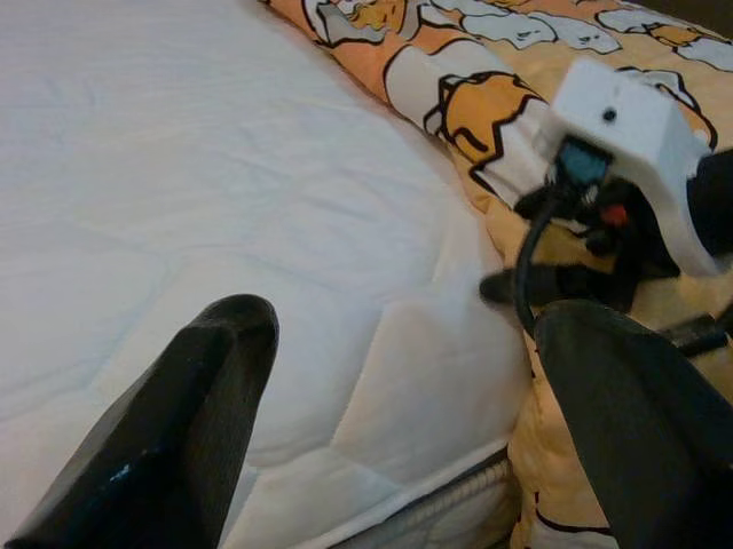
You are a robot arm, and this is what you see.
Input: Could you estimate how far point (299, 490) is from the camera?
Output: 0.220 m
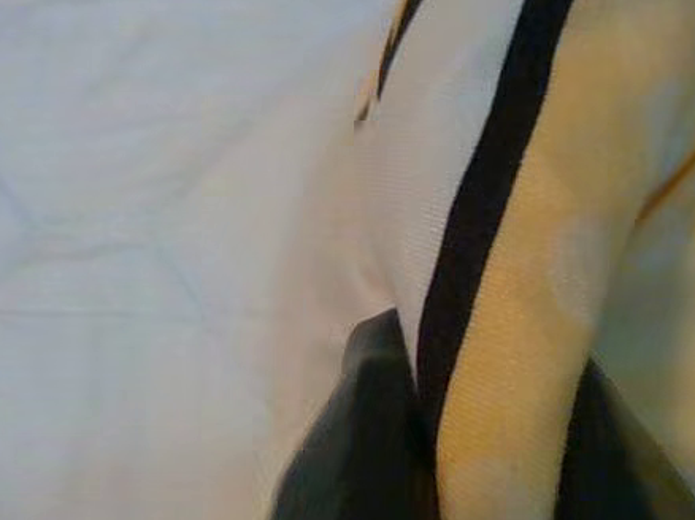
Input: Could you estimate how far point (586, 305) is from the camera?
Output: 0.065 m
